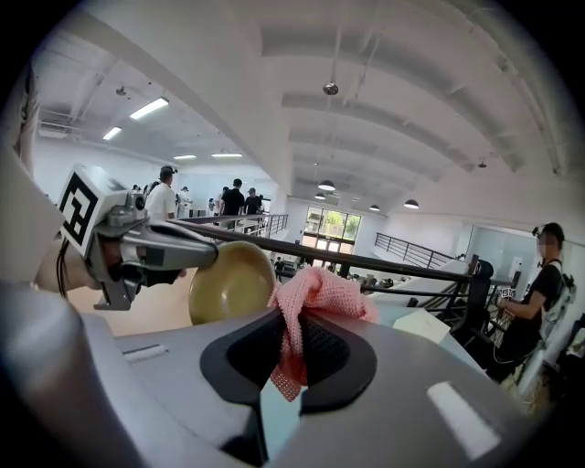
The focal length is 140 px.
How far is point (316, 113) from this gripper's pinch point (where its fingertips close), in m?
4.03

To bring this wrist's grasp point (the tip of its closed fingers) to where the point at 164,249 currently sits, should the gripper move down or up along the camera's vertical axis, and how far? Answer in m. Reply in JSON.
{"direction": "up", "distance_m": 0.043}

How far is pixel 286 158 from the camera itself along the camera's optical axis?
4.75m

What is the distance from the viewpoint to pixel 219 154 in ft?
14.25

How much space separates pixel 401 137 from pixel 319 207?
484.7 cm

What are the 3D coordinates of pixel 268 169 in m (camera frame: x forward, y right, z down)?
(3.387, -0.592, -1.798)

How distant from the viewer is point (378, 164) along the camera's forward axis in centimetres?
422.5

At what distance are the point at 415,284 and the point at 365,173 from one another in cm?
449.2

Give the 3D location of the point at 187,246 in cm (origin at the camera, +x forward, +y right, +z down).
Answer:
(12.4, -10.6, 0.9)

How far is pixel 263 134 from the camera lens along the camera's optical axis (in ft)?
7.89

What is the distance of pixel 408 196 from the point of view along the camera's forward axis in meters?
4.94

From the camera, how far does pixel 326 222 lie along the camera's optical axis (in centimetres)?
720.9

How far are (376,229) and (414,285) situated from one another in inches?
203.80

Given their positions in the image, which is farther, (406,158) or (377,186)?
(377,186)

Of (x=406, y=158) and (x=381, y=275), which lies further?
(x=381, y=275)

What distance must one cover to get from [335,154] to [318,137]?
938mm

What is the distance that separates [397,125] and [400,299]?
3.98 meters

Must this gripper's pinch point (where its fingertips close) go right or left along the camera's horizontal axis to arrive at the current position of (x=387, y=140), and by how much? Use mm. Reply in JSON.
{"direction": "right", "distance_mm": 2678}

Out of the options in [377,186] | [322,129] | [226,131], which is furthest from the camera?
[377,186]

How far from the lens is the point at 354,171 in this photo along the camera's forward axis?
5.02 m

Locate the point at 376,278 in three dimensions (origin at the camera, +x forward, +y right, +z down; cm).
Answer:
(800.2, 555.3, 262.7)

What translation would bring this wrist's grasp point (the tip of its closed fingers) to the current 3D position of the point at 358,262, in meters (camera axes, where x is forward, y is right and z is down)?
(0.826, 0.497, 0.126)

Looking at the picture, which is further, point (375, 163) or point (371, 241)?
point (371, 241)

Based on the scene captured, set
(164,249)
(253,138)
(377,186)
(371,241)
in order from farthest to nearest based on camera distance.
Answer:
(371,241), (377,186), (253,138), (164,249)

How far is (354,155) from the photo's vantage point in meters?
4.14

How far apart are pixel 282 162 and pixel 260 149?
2.07 m

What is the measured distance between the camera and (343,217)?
703.4 cm
